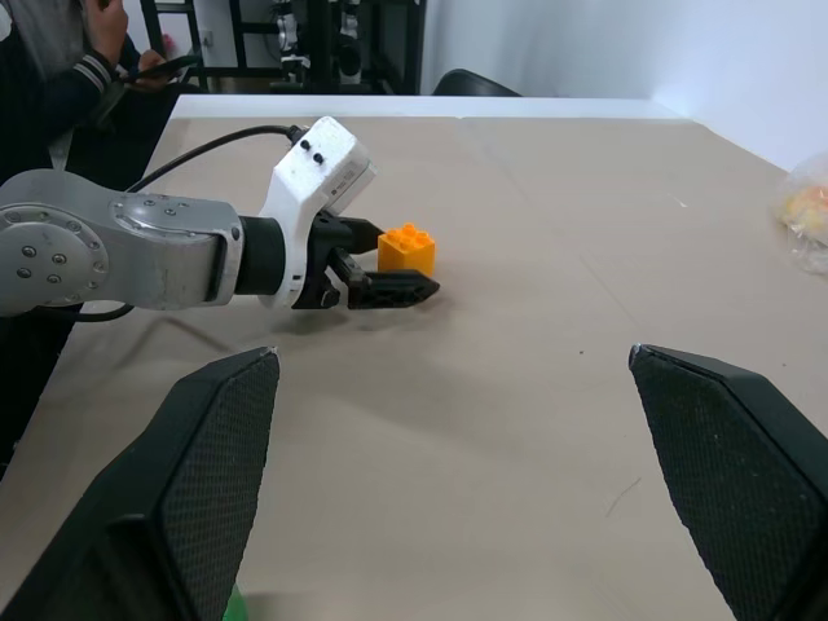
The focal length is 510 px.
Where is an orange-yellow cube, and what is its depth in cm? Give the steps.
Position in the image: (406, 249)
Opposite edges: (379, 245), (435, 251)
Span in the image = √((435 - 379)² + (251 - 245)²) = 56 px
Physical span ≈ 4.0 cm
Depth = focal length × physical span / span in the image = 510 × 4.0 / 56 = 36.4 cm
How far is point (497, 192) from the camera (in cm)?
54.6
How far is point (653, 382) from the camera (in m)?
0.092
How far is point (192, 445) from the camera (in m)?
0.064
